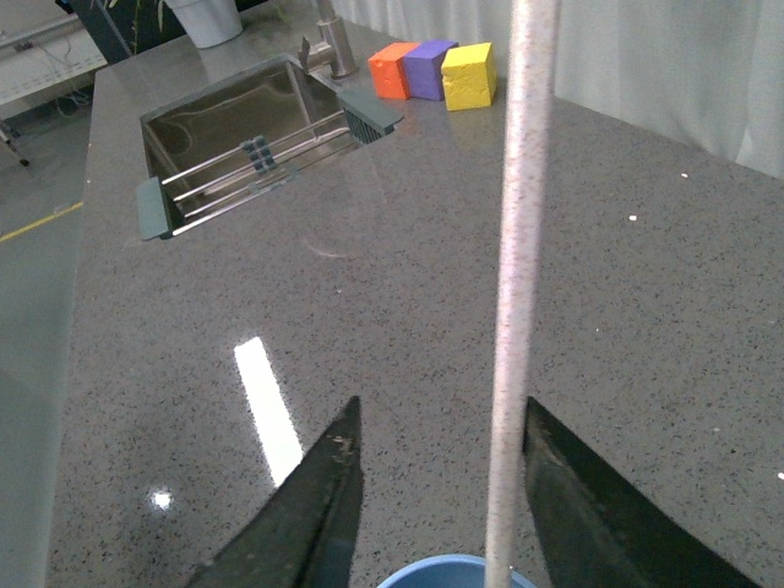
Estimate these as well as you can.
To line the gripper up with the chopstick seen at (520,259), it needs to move 13 millimetres to the right.
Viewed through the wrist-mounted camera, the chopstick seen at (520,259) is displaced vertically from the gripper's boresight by 36 millimetres up.
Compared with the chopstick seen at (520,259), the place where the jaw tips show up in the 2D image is lower.
